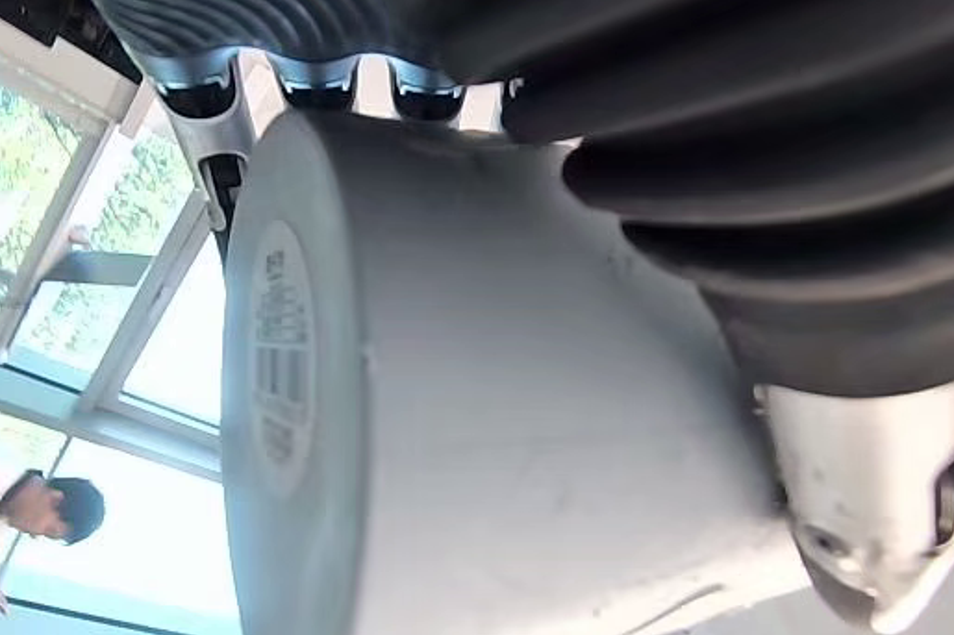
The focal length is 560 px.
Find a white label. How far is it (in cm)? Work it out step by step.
Location: (282, 347)
Edges: (278, 221), (285, 495)
Span in the image = sqrt((285 - 278)^2 + (495 - 221)^2) = 274 px
Actual span ≈ 4.2 cm
Depth = focal length * actual span / span in the image = 560 * 4.2 / 274 = 8.6 cm
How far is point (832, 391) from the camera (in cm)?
6.7
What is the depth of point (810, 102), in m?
0.05
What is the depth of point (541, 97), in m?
0.06
